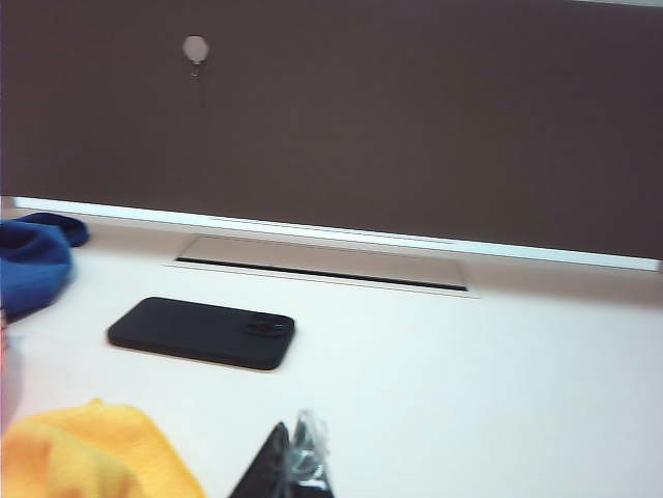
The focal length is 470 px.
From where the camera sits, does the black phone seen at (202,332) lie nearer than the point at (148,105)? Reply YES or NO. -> YES
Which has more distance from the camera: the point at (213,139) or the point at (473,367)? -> point at (213,139)
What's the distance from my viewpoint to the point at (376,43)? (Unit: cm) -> 60.5
